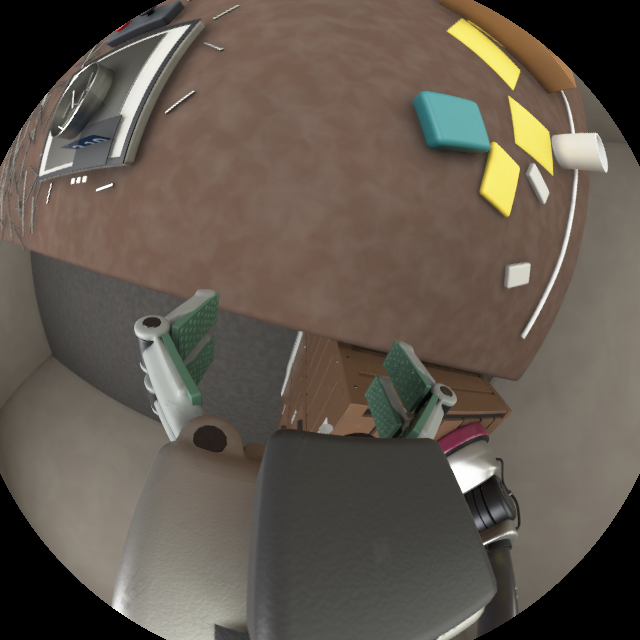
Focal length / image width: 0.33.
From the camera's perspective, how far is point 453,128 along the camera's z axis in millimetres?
176

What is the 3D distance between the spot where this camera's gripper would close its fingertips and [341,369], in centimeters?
23.5

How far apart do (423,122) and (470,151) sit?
0.306 ft

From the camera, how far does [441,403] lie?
3.37 inches

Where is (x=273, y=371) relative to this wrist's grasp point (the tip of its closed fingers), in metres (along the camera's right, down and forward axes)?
(-0.286, 0.310, 1.188)

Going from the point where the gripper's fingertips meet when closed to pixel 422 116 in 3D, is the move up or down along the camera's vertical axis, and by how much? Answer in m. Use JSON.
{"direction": "up", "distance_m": 0.322}

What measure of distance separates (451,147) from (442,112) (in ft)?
0.191

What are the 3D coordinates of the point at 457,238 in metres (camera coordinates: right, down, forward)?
(0.236, -0.140, 0.296)

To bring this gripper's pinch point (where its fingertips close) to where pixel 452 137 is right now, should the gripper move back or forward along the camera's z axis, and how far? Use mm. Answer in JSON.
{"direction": "forward", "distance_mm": 49}

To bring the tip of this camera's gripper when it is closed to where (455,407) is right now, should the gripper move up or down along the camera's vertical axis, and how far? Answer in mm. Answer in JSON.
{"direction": "down", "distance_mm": 151}

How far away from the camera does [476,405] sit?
360mm

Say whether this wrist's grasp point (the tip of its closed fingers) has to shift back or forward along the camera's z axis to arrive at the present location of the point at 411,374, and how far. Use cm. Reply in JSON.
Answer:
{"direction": "back", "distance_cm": 2.6}

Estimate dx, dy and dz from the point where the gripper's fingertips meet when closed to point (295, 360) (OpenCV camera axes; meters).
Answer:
(-0.107, 0.176, 0.887)

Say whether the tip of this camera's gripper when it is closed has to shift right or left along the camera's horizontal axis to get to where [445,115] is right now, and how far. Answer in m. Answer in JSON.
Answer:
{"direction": "right", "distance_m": 0.193}

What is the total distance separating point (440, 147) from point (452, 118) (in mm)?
58

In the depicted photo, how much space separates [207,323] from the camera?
0.347 feet

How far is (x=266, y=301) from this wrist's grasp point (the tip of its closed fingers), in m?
0.216

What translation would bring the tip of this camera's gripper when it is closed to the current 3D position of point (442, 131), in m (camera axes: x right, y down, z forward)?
(0.184, -0.285, 0.047)

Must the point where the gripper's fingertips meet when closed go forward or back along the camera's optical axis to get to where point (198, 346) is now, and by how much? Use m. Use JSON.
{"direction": "back", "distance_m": 0.025}

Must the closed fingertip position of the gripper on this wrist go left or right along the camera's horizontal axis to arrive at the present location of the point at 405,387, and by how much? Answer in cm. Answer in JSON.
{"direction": "right", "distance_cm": 6.0}
